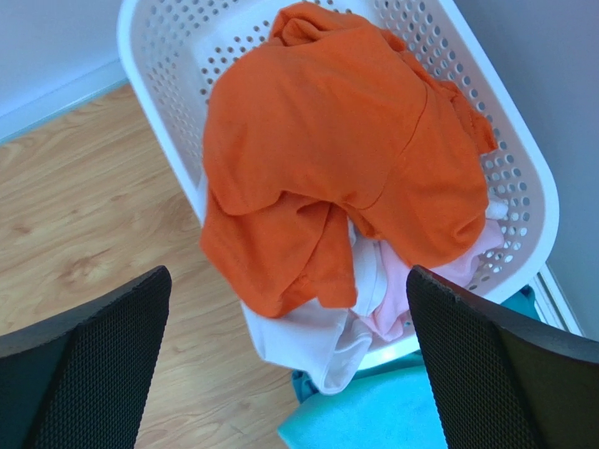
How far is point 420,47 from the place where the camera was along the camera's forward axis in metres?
0.347

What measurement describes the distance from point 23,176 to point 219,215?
0.848 feet

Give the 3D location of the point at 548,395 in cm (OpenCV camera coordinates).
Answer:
(4.2, 2.9, 6.8)

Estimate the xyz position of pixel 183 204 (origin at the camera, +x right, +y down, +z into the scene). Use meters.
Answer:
(-0.113, -0.020, 0.389)

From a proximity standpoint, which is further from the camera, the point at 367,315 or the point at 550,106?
the point at 550,106

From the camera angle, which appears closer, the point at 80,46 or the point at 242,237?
the point at 242,237

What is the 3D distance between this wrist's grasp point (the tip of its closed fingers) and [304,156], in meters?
0.124

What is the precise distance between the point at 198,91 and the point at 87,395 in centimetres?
34.7

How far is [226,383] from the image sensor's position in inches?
14.90

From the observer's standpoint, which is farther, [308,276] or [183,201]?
[183,201]

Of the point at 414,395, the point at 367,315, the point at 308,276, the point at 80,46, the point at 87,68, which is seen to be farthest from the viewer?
the point at 87,68

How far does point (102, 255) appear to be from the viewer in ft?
1.277

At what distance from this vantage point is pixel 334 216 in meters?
0.254

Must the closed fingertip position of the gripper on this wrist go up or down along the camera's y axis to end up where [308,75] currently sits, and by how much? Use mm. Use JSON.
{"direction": "up", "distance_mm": 120}

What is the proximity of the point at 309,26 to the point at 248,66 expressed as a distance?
5.8 centimetres

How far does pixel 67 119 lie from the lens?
39.8 centimetres

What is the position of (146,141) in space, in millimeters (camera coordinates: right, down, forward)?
(-151, -82, 393)

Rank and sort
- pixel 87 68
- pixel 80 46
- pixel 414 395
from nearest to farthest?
pixel 414 395 < pixel 80 46 < pixel 87 68

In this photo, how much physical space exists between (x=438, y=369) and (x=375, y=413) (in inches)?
9.13

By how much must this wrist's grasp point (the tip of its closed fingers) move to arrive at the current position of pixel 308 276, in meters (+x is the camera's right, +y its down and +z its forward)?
(0.009, 0.016, 0.103)

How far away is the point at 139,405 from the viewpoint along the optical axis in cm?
11.7

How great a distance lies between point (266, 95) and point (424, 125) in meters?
0.109

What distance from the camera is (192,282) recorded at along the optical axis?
1.262 ft

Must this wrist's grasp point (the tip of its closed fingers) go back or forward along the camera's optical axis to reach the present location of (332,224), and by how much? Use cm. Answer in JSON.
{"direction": "forward", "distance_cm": 10.2}

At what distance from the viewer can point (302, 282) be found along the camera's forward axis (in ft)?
0.842

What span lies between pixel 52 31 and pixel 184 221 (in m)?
0.196

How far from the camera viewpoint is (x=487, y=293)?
11.33 inches
